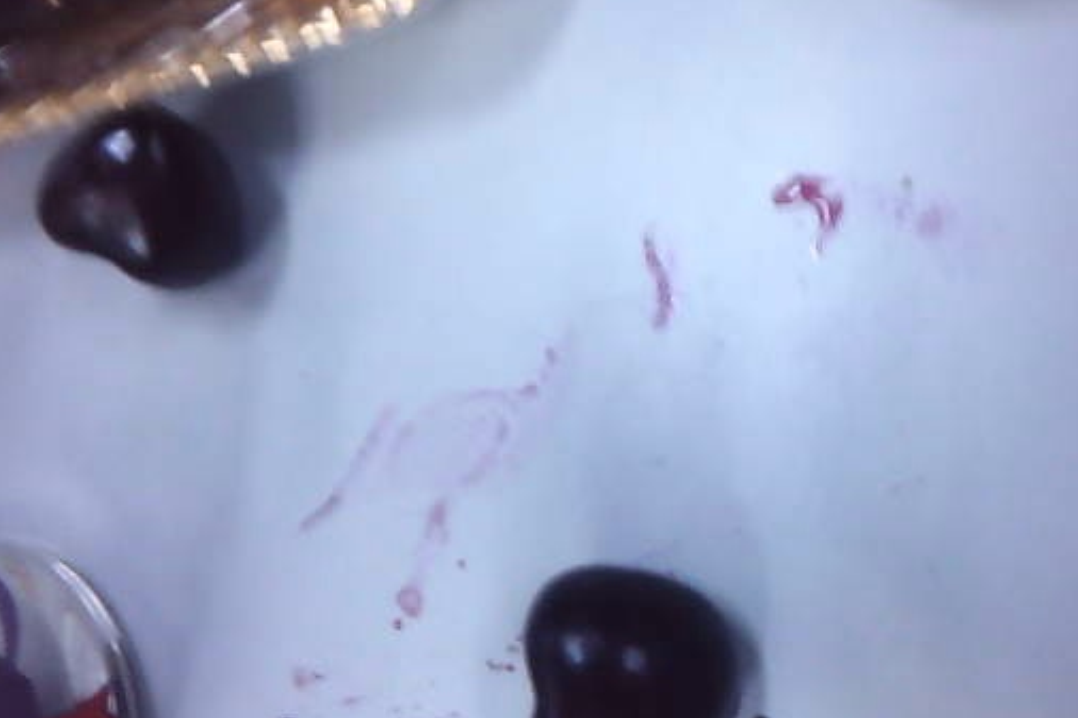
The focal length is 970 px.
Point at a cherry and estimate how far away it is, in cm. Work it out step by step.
Position in the image: (627, 676)
Edge pixels: (533, 685), (742, 672)
Apparent span = √((742 - 533)² + (685 - 672)²) = 209 px
Actual span ≈ 2.7 cm
Depth = focal length × actual span / apparent span = 970 × 2.7 / 209 = 12.5 cm
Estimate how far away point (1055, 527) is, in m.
0.124
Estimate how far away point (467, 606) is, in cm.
14.7
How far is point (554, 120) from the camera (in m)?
0.154
